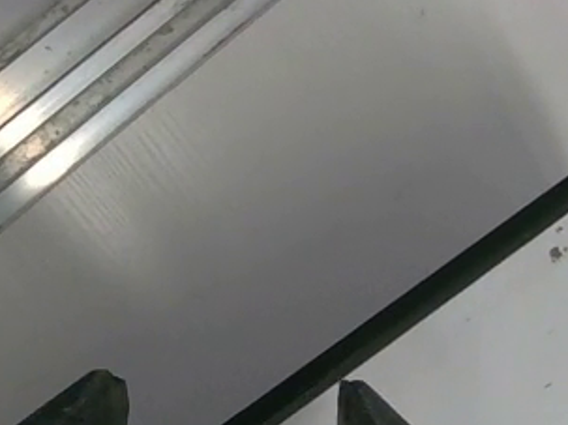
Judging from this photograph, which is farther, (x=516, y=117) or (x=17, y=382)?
(x=516, y=117)

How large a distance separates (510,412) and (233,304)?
0.149 metres

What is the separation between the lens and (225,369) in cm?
34.6

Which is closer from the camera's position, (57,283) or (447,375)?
(447,375)

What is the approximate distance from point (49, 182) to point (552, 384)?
20.3 cm

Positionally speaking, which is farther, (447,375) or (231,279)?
(231,279)

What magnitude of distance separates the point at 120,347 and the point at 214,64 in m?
0.123

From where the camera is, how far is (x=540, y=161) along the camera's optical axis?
1.284ft

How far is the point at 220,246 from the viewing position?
0.344m

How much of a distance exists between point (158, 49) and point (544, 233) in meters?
0.202

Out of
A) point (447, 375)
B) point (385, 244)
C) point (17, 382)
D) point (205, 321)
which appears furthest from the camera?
point (385, 244)

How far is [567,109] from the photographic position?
0.395m

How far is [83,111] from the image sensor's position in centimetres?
32.9

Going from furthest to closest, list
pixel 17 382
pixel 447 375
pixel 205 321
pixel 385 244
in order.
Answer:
pixel 385 244 > pixel 205 321 > pixel 17 382 > pixel 447 375

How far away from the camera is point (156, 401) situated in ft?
1.103

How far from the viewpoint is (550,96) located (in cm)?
39.2

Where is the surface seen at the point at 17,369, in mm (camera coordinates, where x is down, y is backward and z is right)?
(63, -318, -107)

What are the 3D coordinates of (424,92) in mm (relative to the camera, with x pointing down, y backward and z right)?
(-52, -371, 62)

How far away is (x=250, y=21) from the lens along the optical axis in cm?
34.6

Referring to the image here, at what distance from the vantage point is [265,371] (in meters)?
0.351

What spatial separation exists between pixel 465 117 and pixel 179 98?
0.132 metres

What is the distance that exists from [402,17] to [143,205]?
0.140 meters

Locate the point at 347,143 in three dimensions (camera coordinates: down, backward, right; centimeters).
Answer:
(-2.9, -36.0, 2.7)
